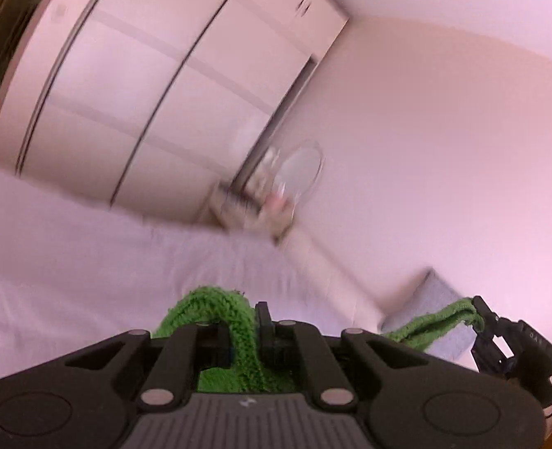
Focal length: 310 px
(1) For this photo, is the tall white wardrobe near x=140, y=87 or the white-sheeted bed near x=49, y=268 closer to the camera?
Solution: It's the white-sheeted bed.
(2) How far does the camera sit from the point at x=441, y=197 (m)?
Solution: Estimated at 1.52 m.
(3) Check if the point at x=261, y=101 is closer to camera than the point at x=465, y=94. Answer yes or no.
Solution: No
(4) does the camera sit more than 5 m from the point at x=298, y=73
Answer yes or no.
Solution: No
(5) which is nearer, the point at x=381, y=317 or the point at x=340, y=347
Solution: That would be the point at x=340, y=347.
(6) Quick one: depth of the point at x=287, y=158 (m)?
Solution: I'd say 2.38 m.
(7) What's the length of the vector from the white-sheeted bed near x=49, y=268 to the tall white wardrobe near x=140, y=87 (m)?
Solution: About 1.45 m apart.
